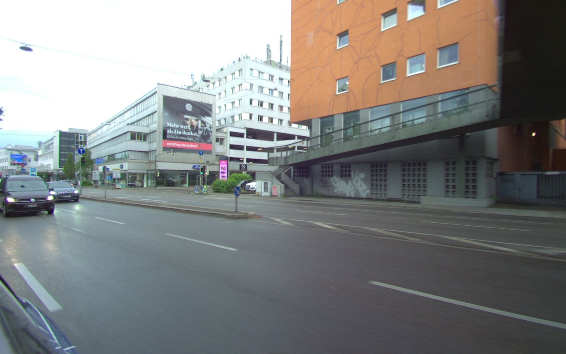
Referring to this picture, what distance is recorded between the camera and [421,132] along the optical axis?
57.2ft

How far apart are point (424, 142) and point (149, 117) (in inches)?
2065

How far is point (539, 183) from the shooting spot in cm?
1826

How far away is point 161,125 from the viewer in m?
54.1

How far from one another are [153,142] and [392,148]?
156 feet

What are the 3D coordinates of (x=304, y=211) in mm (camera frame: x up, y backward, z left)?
(-1705, -14416, -1278)

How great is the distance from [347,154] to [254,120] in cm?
4724

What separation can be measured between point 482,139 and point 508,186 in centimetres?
421

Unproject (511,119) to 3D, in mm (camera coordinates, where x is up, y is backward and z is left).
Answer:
(2810, -15168, -12013)

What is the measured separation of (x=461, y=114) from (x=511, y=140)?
396 inches

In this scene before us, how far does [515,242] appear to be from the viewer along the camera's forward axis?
6.66 metres

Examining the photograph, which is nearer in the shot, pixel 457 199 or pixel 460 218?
pixel 460 218

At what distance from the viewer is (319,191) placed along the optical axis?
2773 cm

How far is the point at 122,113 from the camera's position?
7417cm

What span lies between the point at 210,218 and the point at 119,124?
76.5 m

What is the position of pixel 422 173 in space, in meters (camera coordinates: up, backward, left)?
(0.16, -20.75, -10.13)

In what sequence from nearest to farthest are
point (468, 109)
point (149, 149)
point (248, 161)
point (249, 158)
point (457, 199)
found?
1. point (468, 109)
2. point (457, 199)
3. point (149, 149)
4. point (249, 158)
5. point (248, 161)

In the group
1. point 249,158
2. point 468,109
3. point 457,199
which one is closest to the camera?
point 468,109

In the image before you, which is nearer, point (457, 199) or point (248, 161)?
point (457, 199)

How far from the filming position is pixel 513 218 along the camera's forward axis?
493 inches

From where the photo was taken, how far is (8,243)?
7276 millimetres

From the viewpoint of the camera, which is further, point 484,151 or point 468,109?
point 484,151

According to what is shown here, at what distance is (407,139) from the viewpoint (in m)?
18.4
